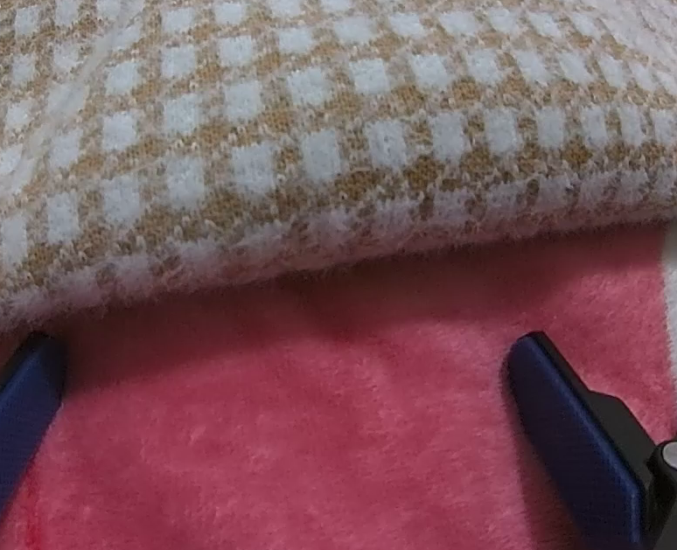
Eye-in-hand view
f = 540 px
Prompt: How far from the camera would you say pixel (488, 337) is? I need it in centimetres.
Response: 11.8 centimeters, roughly.

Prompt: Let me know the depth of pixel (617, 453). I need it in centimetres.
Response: I'd estimate 8.0 centimeters.

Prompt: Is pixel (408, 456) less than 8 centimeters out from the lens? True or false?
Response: False.

